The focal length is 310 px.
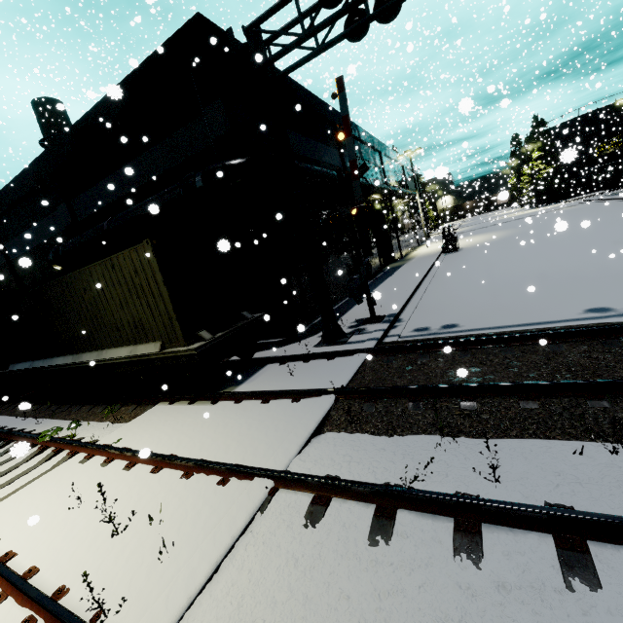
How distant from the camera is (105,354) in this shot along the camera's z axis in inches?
362

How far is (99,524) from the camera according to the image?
439cm

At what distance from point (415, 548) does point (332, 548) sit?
0.82 metres

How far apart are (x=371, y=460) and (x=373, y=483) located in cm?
69

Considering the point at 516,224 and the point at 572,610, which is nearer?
the point at 572,610

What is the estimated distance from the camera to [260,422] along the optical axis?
6000mm

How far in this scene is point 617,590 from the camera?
7.50ft

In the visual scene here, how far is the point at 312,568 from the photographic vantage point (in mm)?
3057

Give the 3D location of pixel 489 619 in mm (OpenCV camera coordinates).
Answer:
(1330, 2307, 2332)

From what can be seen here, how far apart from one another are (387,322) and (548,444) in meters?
6.40

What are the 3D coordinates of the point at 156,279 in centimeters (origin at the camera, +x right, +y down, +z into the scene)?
(-372, -76, 747)

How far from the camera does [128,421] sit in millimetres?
8312

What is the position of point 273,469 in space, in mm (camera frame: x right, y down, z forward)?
(-528, 2172, 4277)

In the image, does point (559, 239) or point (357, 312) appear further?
point (559, 239)

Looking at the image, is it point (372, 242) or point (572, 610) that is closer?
point (572, 610)

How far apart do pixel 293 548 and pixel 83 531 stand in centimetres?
321

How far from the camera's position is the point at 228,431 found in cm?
599

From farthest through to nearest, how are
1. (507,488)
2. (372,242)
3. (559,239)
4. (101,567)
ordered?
(372,242) → (559,239) → (101,567) → (507,488)

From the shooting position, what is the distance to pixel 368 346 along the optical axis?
8.43 metres

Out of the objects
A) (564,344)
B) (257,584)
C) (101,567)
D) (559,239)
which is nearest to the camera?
(257,584)

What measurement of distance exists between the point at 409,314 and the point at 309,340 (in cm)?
371

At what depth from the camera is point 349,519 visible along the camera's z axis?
346 centimetres

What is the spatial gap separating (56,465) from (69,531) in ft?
9.67
